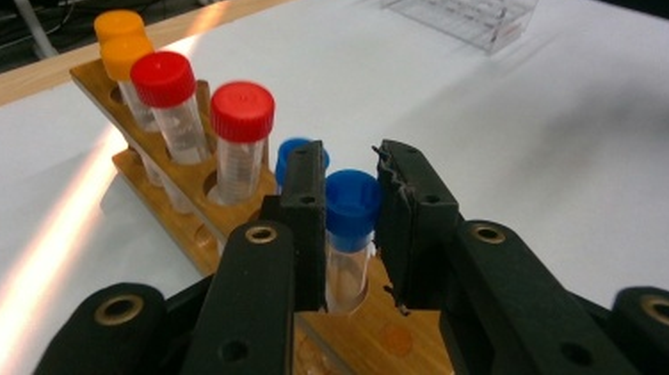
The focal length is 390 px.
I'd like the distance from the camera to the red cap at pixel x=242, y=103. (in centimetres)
approximately 12.5cm
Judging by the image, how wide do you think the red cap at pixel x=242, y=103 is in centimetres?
approximately 2.0cm
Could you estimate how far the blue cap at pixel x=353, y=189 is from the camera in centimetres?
approximately 9.5cm
